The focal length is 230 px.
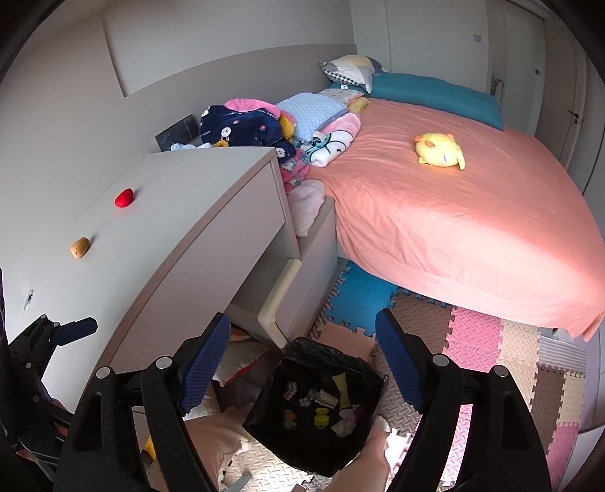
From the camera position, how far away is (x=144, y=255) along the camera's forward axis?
258 mm

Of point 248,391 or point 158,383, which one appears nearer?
point 158,383

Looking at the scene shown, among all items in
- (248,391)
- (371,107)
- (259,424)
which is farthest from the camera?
(371,107)

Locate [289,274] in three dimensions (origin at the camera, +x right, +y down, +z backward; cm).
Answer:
(-3.4, 4.9, -59.3)

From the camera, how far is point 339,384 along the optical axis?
28.18 inches

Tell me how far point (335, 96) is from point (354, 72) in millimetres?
391

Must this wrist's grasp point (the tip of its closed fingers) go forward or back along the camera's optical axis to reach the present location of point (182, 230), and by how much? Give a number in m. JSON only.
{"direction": "forward", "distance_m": 0.146}

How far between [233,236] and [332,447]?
0.717m

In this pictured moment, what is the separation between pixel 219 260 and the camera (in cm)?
34.2

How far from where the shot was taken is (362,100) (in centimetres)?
123.5

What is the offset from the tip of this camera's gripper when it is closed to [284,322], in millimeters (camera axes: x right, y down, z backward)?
(-52, 152, -499)

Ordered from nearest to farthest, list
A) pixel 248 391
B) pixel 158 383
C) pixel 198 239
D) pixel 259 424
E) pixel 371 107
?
pixel 158 383 < pixel 198 239 < pixel 259 424 < pixel 248 391 < pixel 371 107

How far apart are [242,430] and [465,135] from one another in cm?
168.9

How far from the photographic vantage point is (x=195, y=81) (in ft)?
1.954

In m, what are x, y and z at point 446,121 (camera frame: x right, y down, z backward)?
(0.903, -0.834, -1.070)

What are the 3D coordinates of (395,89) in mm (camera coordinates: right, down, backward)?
(677, -1201, -1277)

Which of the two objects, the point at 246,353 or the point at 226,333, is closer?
the point at 226,333

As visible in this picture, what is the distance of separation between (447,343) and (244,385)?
834 mm

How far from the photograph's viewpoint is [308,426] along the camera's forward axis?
0.640m

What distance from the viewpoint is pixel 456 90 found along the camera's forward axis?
3.626ft

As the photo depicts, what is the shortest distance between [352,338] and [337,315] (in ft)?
0.390

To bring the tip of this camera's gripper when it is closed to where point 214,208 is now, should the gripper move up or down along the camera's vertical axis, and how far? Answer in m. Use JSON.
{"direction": "up", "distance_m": 0.100}

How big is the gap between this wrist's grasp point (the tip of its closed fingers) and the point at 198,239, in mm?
220

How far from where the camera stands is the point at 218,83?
683 mm

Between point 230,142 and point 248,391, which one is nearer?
point 230,142

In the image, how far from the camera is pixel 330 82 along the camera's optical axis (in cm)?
147.3

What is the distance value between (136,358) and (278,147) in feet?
2.064
